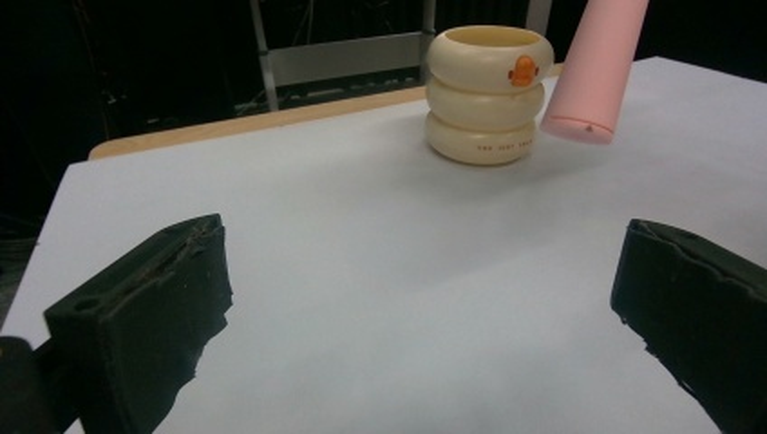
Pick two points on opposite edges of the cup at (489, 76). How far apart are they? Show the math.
Actual size ≈ 12.7 cm
Edge pixels: (487, 164), (491, 26)
Size in pixels = √((491 - 487)² + (164 - 26)²) = 138 px
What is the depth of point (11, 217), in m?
1.121
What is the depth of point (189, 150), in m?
0.383
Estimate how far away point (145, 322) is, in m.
0.061
